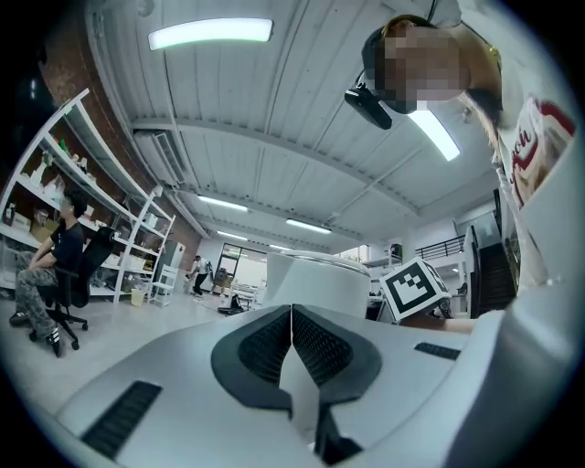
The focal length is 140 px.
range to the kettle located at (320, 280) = 14 cm
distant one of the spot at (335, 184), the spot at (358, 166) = the spot at (335, 184)
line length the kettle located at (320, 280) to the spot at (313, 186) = 269 cm
